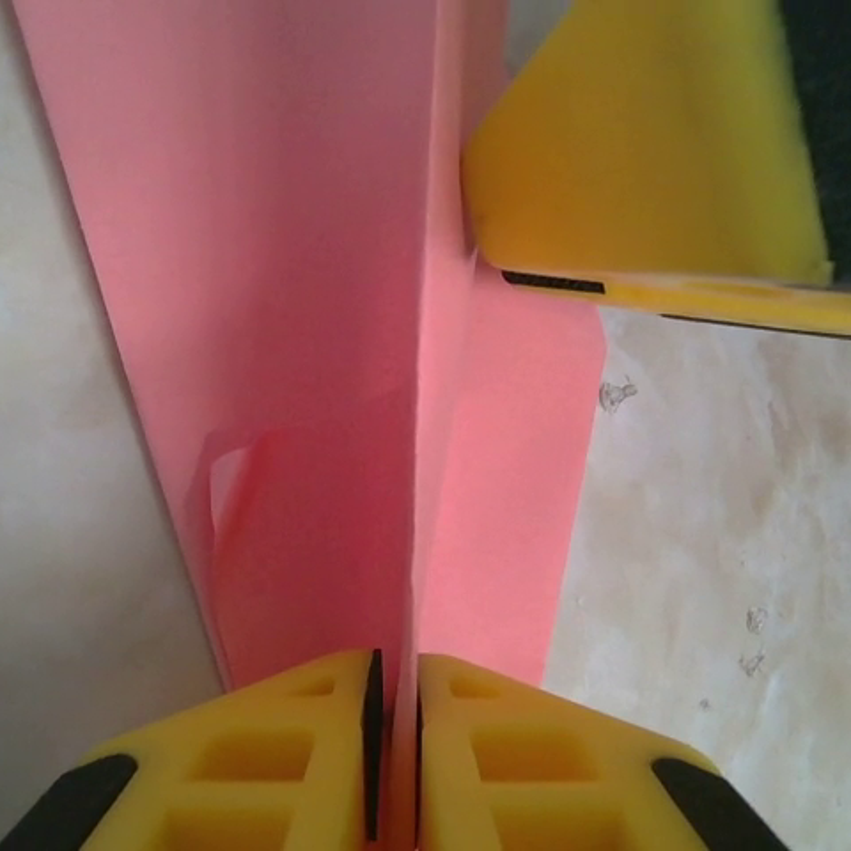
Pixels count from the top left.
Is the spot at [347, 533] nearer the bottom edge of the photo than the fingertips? no
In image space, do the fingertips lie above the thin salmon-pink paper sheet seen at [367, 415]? no
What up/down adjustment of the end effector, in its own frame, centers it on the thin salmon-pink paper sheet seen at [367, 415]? up: 30 millimetres
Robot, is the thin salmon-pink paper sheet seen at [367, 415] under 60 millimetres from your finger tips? yes
